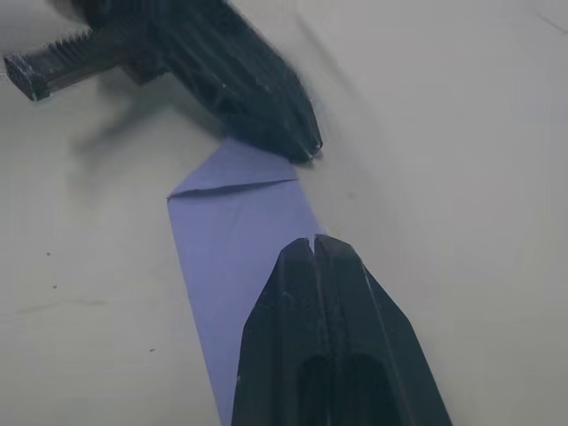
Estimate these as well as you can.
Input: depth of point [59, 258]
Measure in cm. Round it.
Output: Around 11 centimetres
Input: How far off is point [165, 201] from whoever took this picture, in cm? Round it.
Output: Around 13 centimetres
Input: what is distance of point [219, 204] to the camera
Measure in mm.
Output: Around 124 millimetres
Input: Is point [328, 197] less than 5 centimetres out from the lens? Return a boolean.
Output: False
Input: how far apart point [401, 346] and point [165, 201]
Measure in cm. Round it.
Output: Around 10 centimetres
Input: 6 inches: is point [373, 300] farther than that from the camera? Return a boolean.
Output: False
